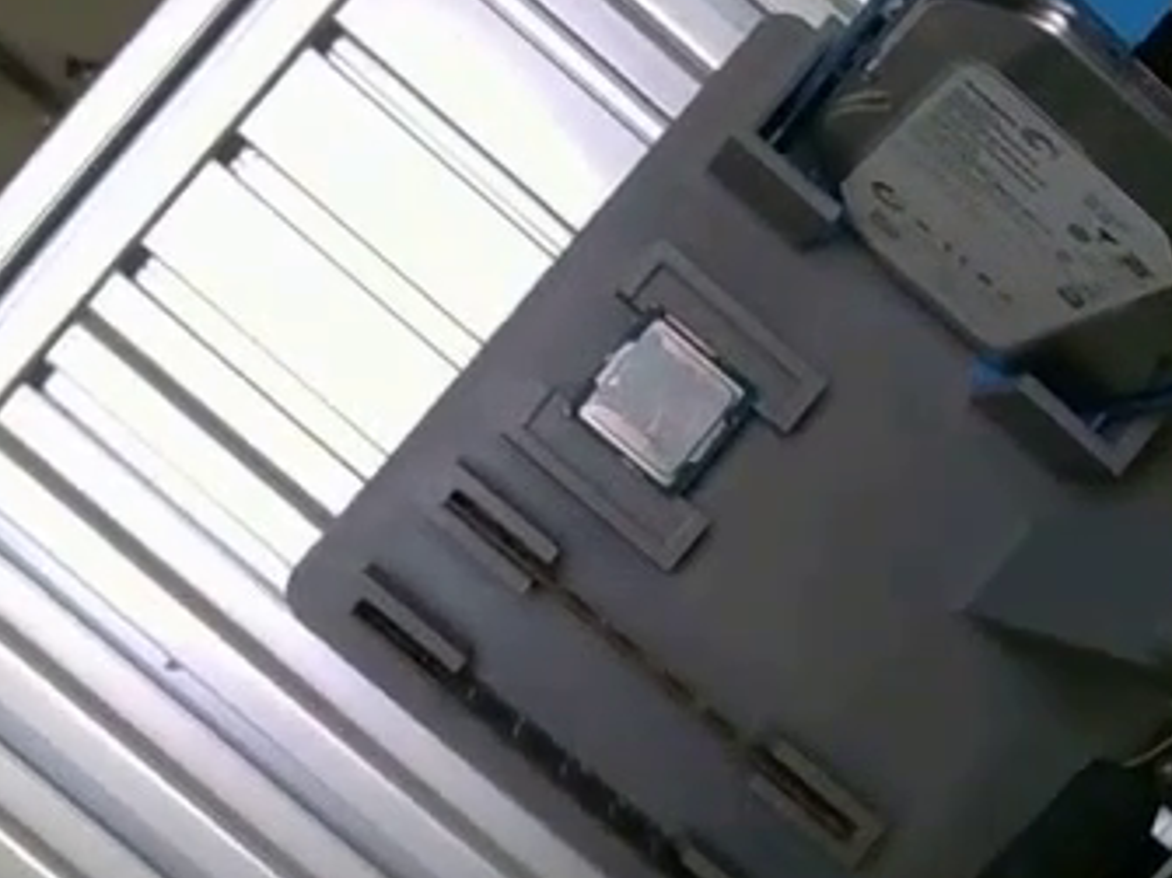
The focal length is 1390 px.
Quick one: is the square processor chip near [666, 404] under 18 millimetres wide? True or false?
false
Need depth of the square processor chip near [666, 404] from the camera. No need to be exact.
35 centimetres
